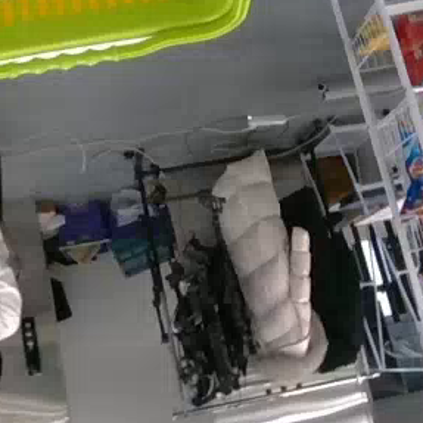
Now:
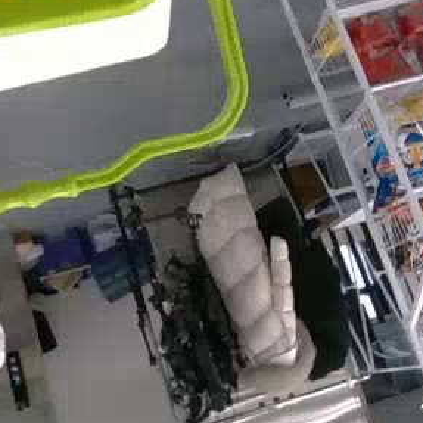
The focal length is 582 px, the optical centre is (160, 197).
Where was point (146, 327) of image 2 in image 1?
[161, 305]
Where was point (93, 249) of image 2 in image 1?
[114, 223]
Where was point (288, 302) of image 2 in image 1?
[304, 294]
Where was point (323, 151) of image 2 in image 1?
[354, 145]
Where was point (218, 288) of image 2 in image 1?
[236, 273]
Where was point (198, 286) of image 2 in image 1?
[215, 269]
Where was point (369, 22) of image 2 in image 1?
[417, 21]
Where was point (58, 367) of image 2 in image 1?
[71, 336]
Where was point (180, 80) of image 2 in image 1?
[217, 62]
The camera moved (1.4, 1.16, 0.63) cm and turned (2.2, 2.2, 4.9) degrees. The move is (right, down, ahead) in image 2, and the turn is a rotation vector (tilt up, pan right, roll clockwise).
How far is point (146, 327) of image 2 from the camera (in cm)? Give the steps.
Same point in image 1: (161, 305)
Lens distortion: small
With the camera's turn undone = (161, 305) rotated by (-2.2, -2.2, -4.9) degrees = (149, 329)
Parallax in x = 149 − 146 = 3 px, too small to triangulate
Depth by eye ≈ 361.2 cm
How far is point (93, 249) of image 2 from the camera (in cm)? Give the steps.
Same point in image 1: (114, 223)
Lens distortion: small
With the camera's turn undone = (114, 223) rotated by (-2.2, -2.2, -4.9) degrees = (95, 250)
Parallax in x = 95 − 93 = 2 px, too small to triangulate
Depth by eye ≈ 424.2 cm
